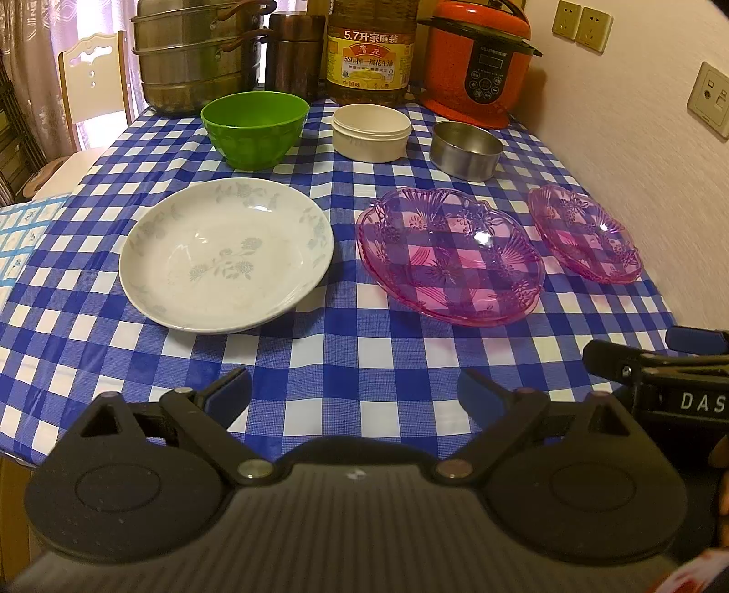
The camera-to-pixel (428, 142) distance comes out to 53 cm.
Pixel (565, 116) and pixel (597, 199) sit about 20 cm from each other.
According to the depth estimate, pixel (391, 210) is 38 cm from the camera.
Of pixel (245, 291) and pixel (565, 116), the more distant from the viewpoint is pixel (565, 116).
